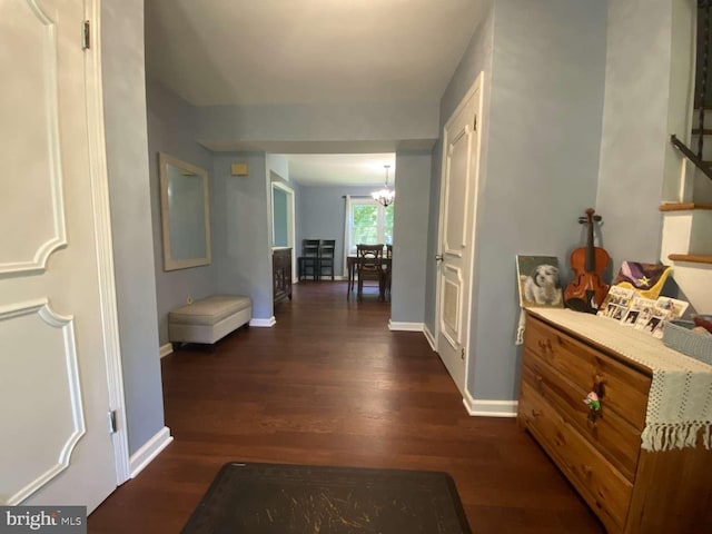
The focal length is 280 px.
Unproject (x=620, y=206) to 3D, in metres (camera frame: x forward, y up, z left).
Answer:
(1.42, 0.30, -1.33)

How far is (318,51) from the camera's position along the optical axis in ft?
6.58

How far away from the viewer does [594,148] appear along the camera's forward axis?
1.56 m

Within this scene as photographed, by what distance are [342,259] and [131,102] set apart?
604cm

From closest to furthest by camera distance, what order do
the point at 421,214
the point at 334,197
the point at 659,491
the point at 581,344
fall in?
the point at 659,491 → the point at 581,344 → the point at 421,214 → the point at 334,197

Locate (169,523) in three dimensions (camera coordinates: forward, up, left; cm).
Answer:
(105, -95, 69)

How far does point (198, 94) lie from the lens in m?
2.58

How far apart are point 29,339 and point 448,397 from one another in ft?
6.66

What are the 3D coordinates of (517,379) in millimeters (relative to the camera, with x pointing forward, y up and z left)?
(1708, -681, -976)

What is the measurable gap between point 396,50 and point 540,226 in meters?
1.54

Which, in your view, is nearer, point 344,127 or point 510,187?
point 510,187

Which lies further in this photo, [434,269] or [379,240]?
[379,240]

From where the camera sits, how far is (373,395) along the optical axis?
1.91 metres

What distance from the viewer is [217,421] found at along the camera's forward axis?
1.63 metres

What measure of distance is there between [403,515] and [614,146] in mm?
1952

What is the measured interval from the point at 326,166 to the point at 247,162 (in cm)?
219

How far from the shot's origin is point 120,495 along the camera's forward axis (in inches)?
45.6

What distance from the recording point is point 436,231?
2727 millimetres

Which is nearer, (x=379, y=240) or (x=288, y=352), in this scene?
(x=288, y=352)

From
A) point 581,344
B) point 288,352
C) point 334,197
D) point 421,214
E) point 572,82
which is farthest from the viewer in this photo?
point 334,197

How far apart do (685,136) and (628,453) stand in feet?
4.25

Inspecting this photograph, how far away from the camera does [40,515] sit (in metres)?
0.90

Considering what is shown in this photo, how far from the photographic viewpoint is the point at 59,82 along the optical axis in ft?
3.08
